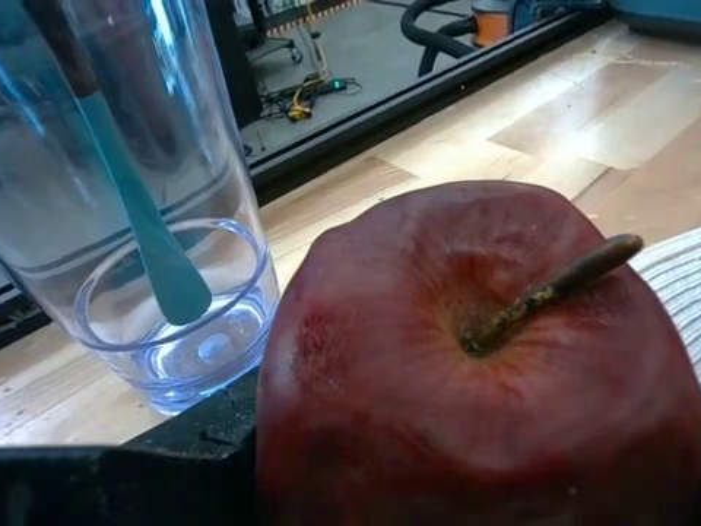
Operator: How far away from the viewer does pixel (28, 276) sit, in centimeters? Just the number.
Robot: 13.2
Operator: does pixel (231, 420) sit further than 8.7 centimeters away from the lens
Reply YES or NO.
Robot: NO
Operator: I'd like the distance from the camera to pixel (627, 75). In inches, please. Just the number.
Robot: 12.6
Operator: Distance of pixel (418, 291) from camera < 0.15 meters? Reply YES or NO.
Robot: YES
